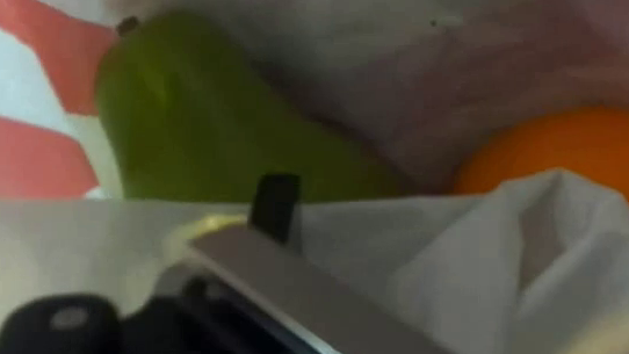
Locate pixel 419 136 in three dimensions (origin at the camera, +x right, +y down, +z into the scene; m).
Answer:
(0.027, -0.010, 0.216)

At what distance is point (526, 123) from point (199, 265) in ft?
0.37

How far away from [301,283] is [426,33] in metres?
0.10

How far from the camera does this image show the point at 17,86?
0.724ft

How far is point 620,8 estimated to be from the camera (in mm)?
181

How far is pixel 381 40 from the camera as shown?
0.641 ft

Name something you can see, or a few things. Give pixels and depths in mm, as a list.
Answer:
- green pear [205, 116]: 185 mm

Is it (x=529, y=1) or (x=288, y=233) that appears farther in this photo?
(x=529, y=1)

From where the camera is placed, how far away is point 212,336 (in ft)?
0.35

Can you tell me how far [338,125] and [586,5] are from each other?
6.9cm

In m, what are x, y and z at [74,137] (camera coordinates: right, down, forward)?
(-0.064, -0.011, 0.232)

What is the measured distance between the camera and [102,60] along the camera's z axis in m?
0.20

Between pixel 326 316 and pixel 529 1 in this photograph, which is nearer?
pixel 326 316

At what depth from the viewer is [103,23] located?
203 mm

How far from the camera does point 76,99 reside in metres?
0.22

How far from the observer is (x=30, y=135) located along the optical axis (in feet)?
0.77

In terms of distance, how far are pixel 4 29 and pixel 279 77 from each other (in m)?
0.07

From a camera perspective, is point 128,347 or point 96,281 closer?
point 128,347
